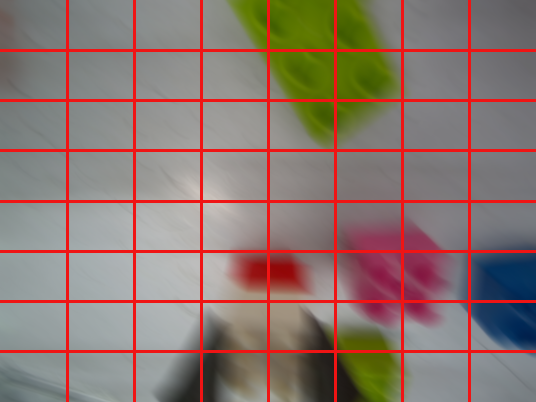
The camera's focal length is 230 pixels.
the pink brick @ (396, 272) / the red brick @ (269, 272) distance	5.3 centimetres
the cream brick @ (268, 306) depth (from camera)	8.5 centimetres
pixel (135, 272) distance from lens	12.4 centimetres
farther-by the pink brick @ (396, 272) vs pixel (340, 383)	3.0 centimetres
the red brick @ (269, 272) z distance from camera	10.3 centimetres
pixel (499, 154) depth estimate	9.1 centimetres
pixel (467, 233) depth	10.5 centimetres
